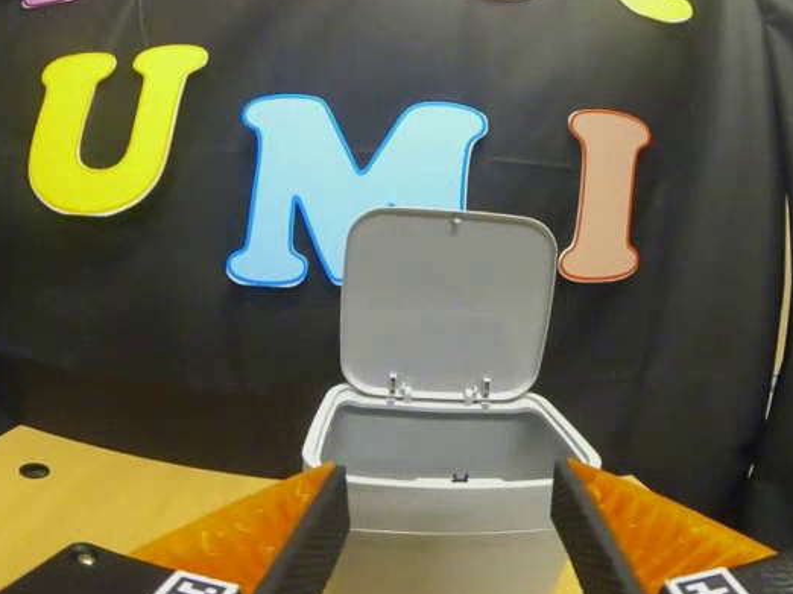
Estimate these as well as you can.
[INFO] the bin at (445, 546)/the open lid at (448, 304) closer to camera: The bin
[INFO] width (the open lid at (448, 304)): 187 mm
